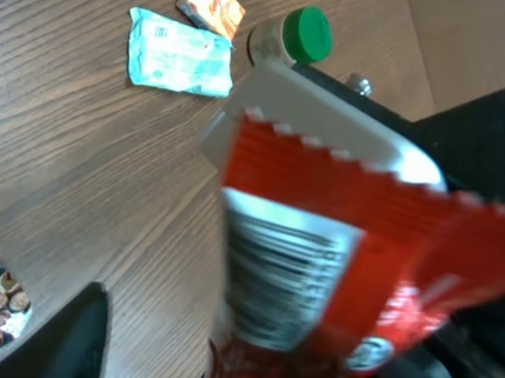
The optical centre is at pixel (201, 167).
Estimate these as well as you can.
Please state where the bottle is relative to the camera as three numbers (x, y, z) in centimeters, using axes x right, y down, z forward.
Answer: [10.7, -15.1, 44.8]
Assuming the axes x right, y down, z forward, what is the location of the teal packet in centimeters relative to the camera?
Answer: [-2.2, -12.0, 41.0]
